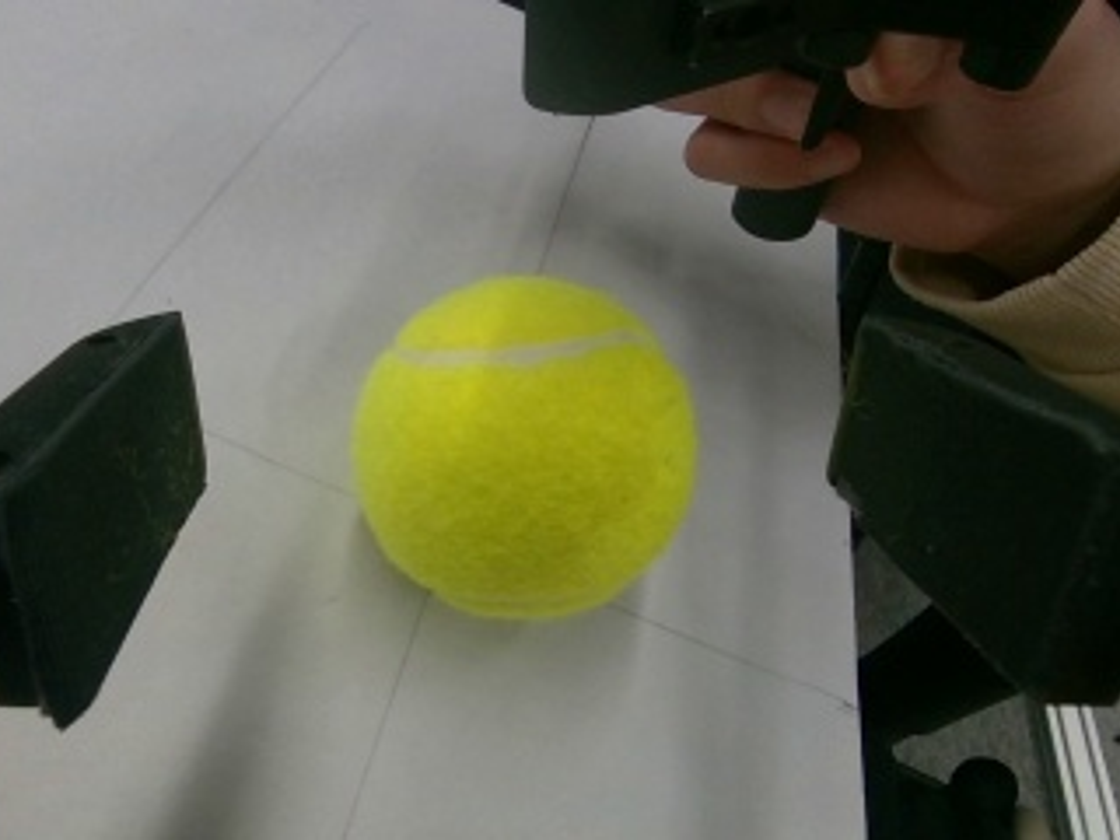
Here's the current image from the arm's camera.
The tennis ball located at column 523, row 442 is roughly 6 centimeters across.
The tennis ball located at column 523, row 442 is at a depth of 12 centimeters.
